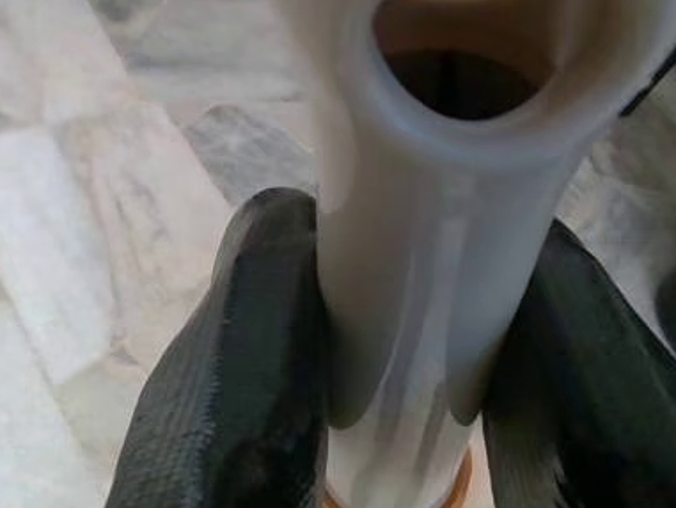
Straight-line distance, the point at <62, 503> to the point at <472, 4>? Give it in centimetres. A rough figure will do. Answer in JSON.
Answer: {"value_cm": 79}
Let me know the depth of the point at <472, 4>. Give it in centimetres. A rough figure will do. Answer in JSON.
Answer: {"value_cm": 6}
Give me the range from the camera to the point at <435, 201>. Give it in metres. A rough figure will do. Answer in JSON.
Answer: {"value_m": 0.06}
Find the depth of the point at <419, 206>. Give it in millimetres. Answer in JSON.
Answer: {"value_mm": 58}
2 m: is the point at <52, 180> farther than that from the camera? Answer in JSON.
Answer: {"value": false}
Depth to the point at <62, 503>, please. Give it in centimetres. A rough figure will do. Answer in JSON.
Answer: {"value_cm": 75}
